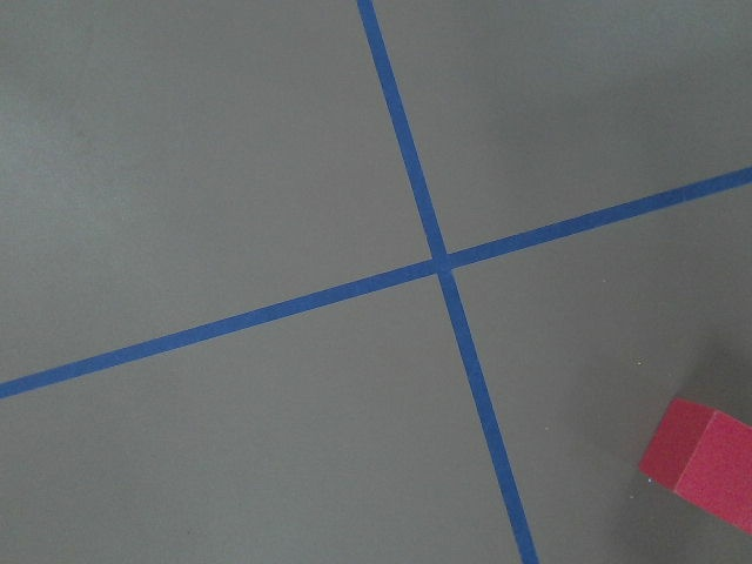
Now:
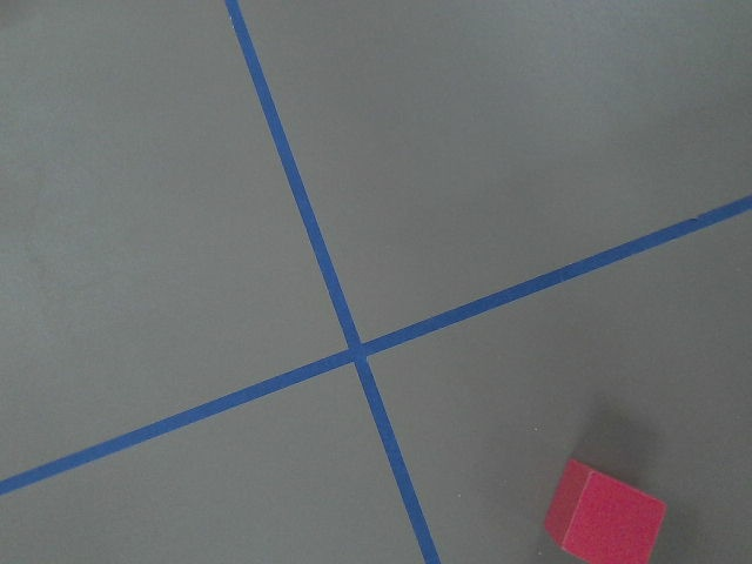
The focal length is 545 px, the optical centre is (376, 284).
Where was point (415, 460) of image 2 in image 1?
[499, 386]
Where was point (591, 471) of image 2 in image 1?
[716, 412]
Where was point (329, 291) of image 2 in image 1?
[415, 193]
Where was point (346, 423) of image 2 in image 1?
[424, 340]
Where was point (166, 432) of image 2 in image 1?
[222, 335]
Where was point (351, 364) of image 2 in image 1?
[434, 276]
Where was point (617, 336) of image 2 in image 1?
[741, 267]
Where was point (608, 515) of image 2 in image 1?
[729, 459]
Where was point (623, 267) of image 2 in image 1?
out of view
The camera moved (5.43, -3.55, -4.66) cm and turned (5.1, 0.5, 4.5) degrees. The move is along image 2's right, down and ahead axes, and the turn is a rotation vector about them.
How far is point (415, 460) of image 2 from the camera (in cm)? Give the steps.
In image 1: (499, 386)
Lens distortion: small
Without the rotation = (499, 386) rotated by (-5.1, -0.5, -4.5) degrees = (506, 427)
Parallax in x = 506 - 415 = 91 px
Pixels from centre = 506 - 376 = 130 px
Depth = (focal length * move right - pixels from centre * move ahead) / parallax = (545 * 5.43 - 130 * (-4.66)) / 91 = (2959.35 - (-605.8)) / 91 = 3565.15 / 91 = 39.2 cm
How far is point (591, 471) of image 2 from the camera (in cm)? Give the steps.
In image 1: (716, 412)
Lens distortion: small
Without the rotation = (716, 412) rotated by (-5.1, -0.5, -4.5) degrees = (728, 436)
Parallax in x = 728 - 591 = 137 px
Pixels from centre = 728 - 376 = 352 px
Depth = (focal length * move right - pixels from centre * move ahead) / parallax = (545 * 5.43 - 352 * (-4.66)) / 137 = (2959.35 - (-1640.32)) / 137 = 4599.67 / 137 = 33.6 cm
